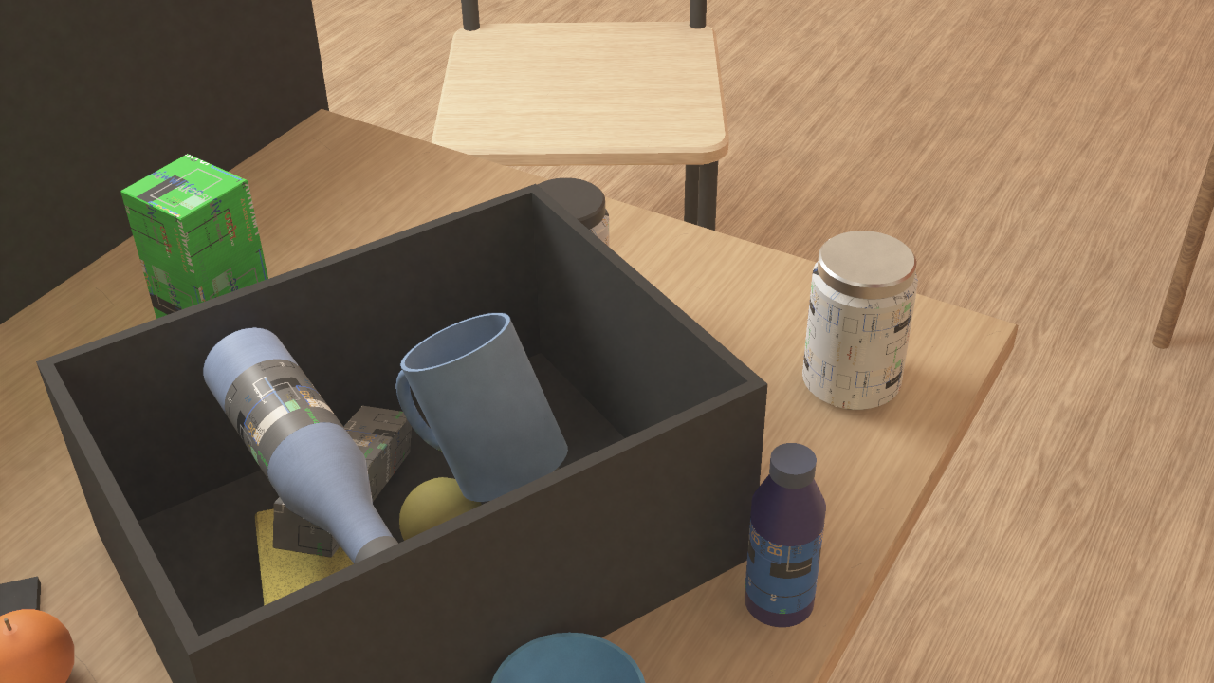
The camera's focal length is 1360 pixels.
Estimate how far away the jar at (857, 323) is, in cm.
112.2
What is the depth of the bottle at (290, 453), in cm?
87.6
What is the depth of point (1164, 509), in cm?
203.7
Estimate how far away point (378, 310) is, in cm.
106.9
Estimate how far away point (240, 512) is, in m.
1.051
